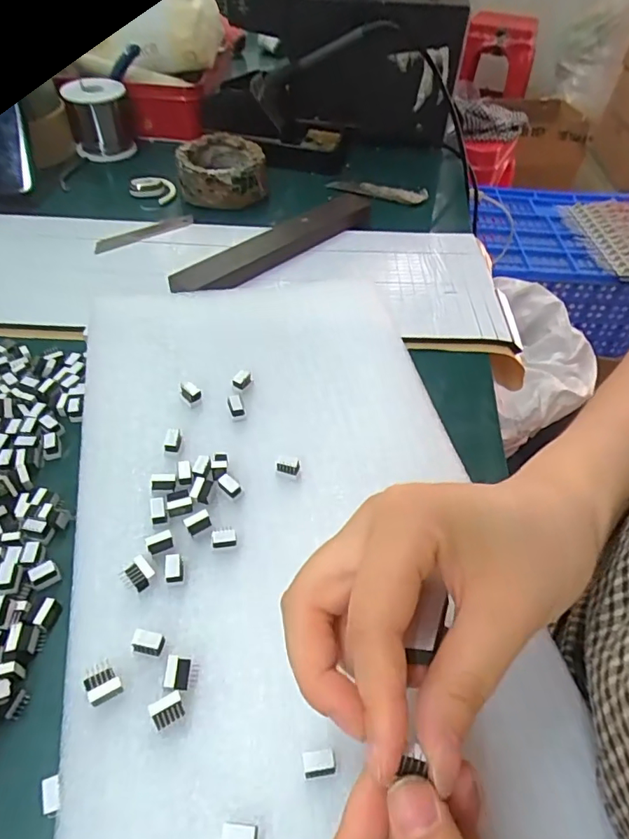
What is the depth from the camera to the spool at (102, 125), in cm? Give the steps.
Edges: (90, 78), (108, 162)
True size across the line of sight: about 9.3 cm
Size in the image = sqrt((108 - 90)^2 + (162 - 78)^2) = 86 px
Focal length: about 520 px
Depth = focal length * true size / size in the image = 520 * 9.3 / 86 = 56.2 cm
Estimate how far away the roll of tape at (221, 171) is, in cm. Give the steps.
Edges: (176, 169), (266, 169)
True size across the line of sight: about 9.0 cm
Size in the image = 266 - 176 = 90 px
Depth = focal length * true size / size in the image = 520 * 9.0 / 90 = 52.0 cm
